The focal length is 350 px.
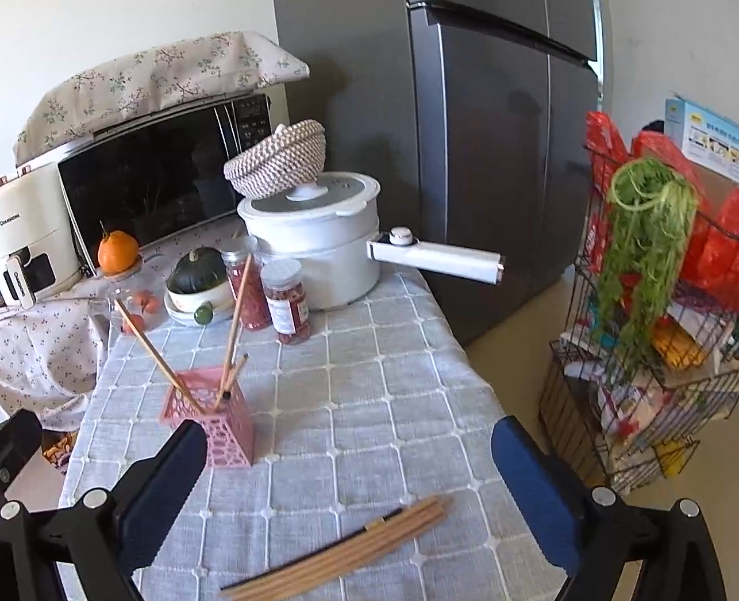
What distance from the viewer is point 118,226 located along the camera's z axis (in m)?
0.564

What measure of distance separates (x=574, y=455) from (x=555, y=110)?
2.691 ft

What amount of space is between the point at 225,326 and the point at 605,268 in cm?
57.7

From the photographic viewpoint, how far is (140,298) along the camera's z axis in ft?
1.929

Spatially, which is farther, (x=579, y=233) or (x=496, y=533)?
(x=579, y=233)

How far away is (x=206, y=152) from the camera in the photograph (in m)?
0.618

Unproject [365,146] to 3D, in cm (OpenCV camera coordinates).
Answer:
(-0.5, -34.8, 75.1)

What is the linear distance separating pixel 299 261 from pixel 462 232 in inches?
13.84

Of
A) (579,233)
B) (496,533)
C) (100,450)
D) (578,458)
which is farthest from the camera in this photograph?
(579,233)

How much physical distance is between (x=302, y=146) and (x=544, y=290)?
989 millimetres

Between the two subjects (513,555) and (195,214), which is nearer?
(513,555)

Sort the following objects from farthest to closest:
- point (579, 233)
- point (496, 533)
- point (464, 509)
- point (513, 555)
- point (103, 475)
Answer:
1. point (579, 233)
2. point (103, 475)
3. point (464, 509)
4. point (496, 533)
5. point (513, 555)

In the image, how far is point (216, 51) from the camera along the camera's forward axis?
0.513 m

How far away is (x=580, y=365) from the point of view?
52.6 centimetres

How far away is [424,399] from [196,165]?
0.608 meters

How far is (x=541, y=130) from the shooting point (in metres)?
0.739

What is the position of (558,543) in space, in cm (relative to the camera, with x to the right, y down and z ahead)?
(4.6, 5.5, 5.9)

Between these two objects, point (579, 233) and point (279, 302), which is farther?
point (579, 233)

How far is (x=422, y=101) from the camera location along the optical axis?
565 millimetres

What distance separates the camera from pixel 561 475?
0.236 ft

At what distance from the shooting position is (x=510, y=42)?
555 mm

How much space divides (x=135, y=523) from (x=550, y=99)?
3.331ft

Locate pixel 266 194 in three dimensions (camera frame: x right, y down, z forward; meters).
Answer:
(-0.158, -0.168, 0.521)
